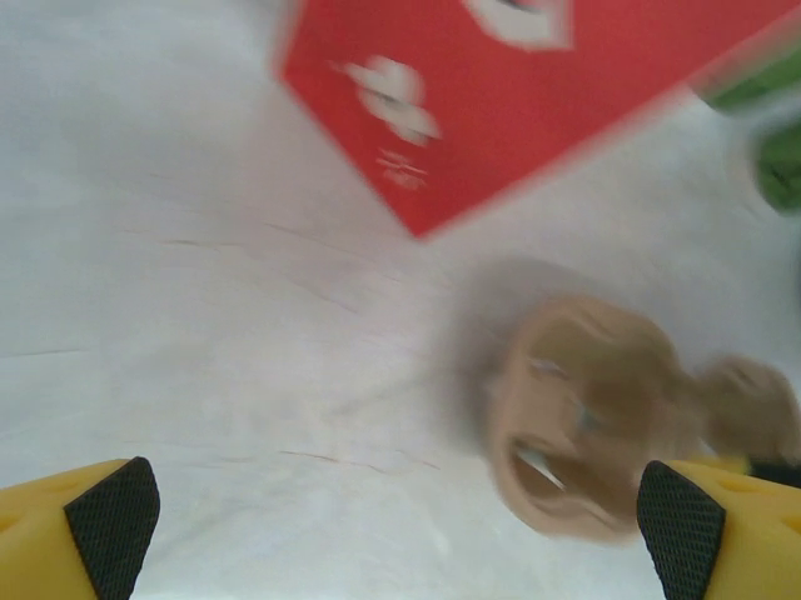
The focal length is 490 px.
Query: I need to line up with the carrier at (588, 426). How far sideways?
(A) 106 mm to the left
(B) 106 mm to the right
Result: B
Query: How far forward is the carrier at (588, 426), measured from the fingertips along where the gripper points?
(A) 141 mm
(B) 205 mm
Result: A
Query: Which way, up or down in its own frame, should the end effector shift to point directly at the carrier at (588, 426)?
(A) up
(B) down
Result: B
